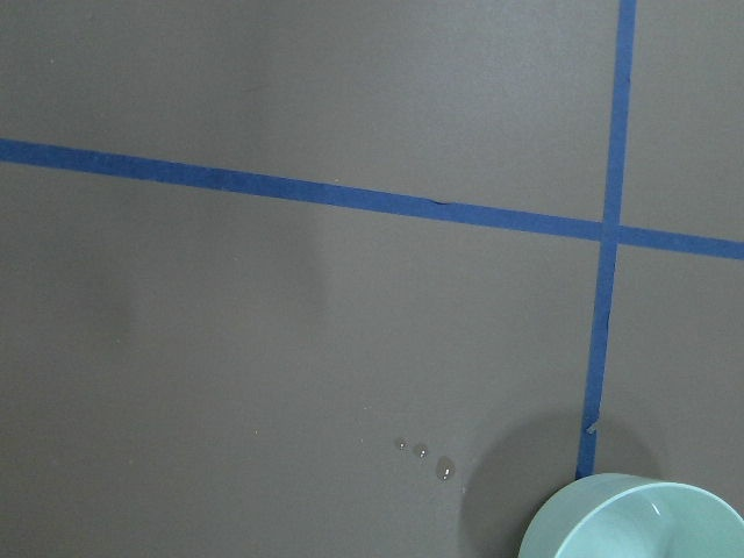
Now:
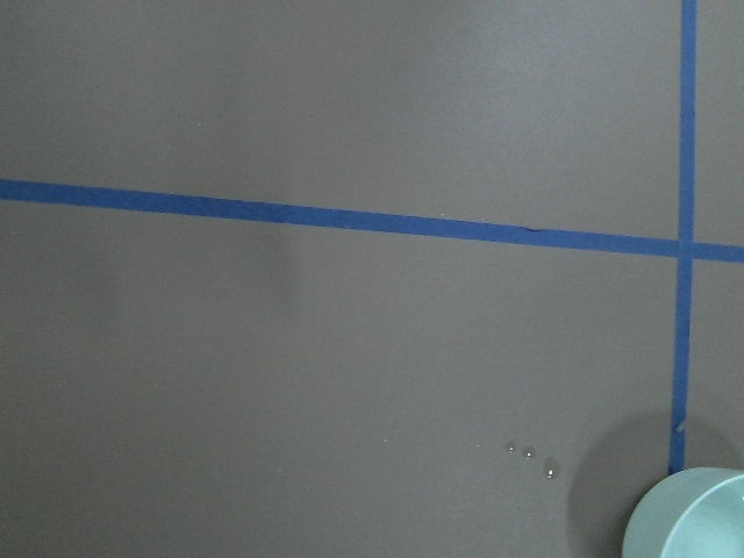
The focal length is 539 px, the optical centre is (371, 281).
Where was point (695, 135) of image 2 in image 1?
[629, 106]
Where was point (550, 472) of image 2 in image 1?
[446, 472]
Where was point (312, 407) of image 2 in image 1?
[170, 390]
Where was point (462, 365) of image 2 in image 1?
[349, 350]
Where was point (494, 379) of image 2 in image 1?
[386, 367]
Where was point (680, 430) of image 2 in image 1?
[591, 431]
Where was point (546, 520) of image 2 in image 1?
[437, 525]
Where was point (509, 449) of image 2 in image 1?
[399, 445]
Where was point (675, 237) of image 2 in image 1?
[601, 219]
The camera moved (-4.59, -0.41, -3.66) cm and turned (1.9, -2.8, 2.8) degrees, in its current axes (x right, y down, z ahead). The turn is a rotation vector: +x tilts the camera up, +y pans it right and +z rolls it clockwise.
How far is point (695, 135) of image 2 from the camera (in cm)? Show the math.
In image 1: (629, 106)
Lens distortion: small
Corrected for the turn = (629, 106) rotated by (-1.9, 2.8, -2.8) degrees = (651, 108)
Shift in x = 651 - 695 = -44 px
Pixels from centre = 651 - 371 = 280 px
Depth = (focal length × move right - pixels from centre × move ahead) / shift = (539 × (-4.59) - 280 × (-3.66)) / (-44) = (-2474.01 - (-1024.8)) / (-44) = -1449.21 / (-44) = 32.9 cm
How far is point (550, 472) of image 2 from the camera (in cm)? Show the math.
In image 1: (446, 472)
Lens distortion: small
Corrected for the turn = (446, 472) rotated by (-1.9, 2.8, -2.8) degrees = (484, 489)
Shift in x = 484 - 550 = -66 px
Pixels from centre = 484 - 371 = 113 px
Depth = (focal length × move right - pixels from centre × move ahead) / shift = (539 × (-4.59) - 113 × (-3.66)) / (-66) = (-2474.01 - (-413.58)) / (-66) = -2060.43 / (-66) = 31.2 cm
